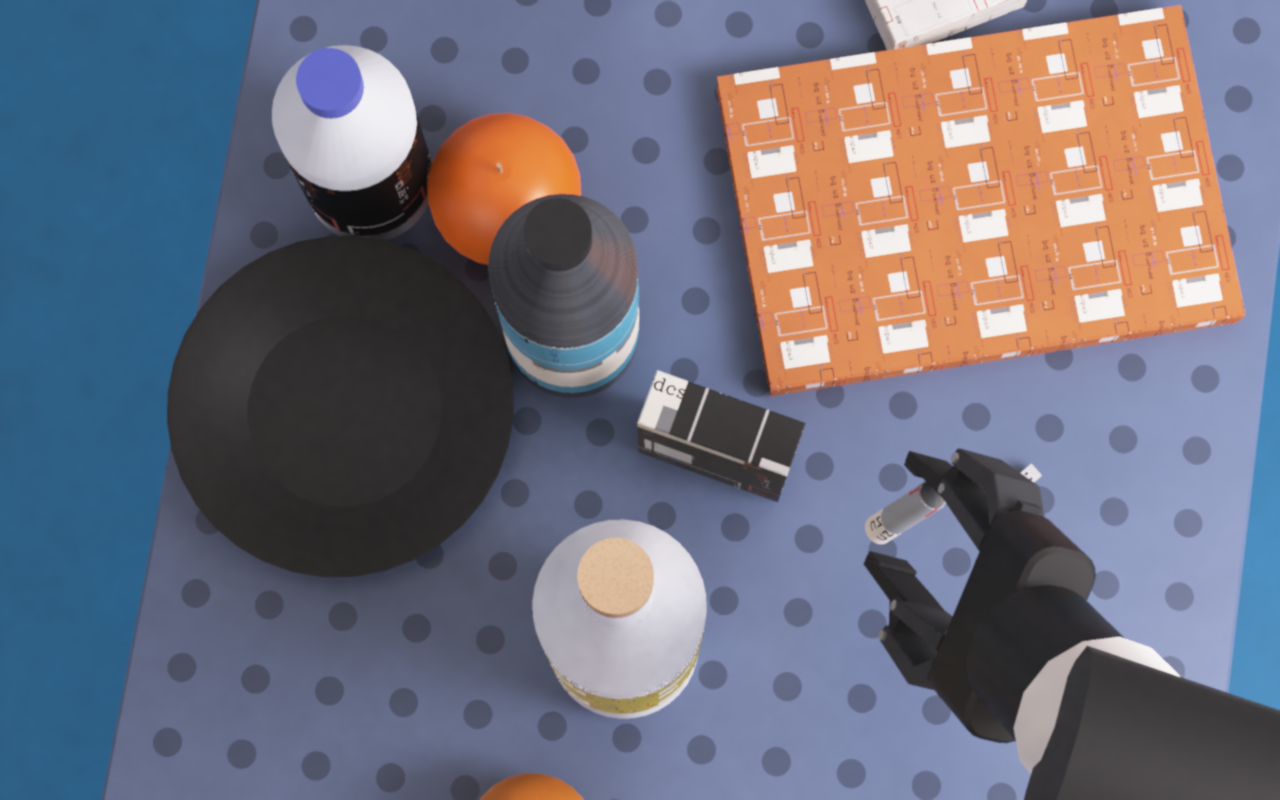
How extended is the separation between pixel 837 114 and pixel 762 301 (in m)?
0.108

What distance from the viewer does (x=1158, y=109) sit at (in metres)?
1.312

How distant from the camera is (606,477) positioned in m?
1.296

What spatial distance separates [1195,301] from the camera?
1293 mm

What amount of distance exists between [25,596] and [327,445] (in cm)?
75.6

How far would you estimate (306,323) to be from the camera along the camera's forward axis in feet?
4.289

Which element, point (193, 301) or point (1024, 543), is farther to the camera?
point (193, 301)

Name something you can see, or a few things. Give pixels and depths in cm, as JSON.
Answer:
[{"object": "box", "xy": [718, 436], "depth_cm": 120.9}]

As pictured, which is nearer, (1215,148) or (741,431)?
(741,431)

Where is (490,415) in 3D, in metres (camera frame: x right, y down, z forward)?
(-0.076, 0.008, 1.285)

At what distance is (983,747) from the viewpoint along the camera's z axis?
1.270 meters

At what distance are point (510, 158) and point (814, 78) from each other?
17.5 centimetres

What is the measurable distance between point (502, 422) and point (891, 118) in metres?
0.258

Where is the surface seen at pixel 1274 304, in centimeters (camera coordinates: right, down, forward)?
(50.6, -7.6, 200.6)

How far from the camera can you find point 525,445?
4.262ft

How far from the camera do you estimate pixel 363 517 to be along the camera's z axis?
1.285 meters

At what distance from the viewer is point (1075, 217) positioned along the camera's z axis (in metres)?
1.301
